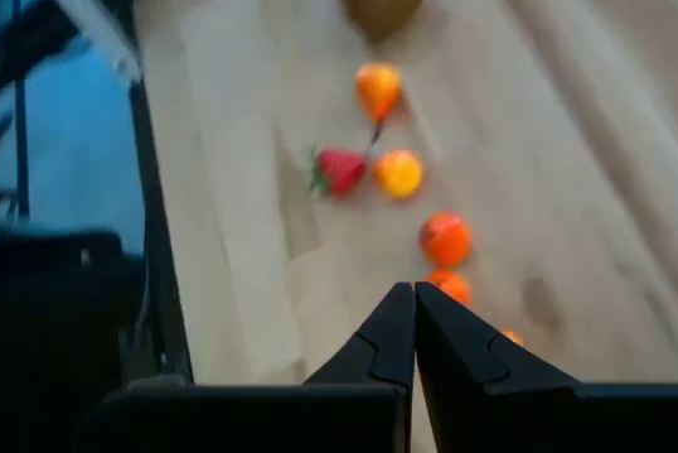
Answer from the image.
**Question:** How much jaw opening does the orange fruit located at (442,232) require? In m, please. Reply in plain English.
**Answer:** I'd put it at 0.033 metres.

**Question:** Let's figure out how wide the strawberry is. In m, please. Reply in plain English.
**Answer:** Just about 0.035 metres.

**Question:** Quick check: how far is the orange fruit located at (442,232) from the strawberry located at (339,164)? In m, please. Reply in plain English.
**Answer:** I'd say 0.086 metres.

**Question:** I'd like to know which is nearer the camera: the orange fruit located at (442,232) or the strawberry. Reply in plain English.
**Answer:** The orange fruit is nearer the lens.

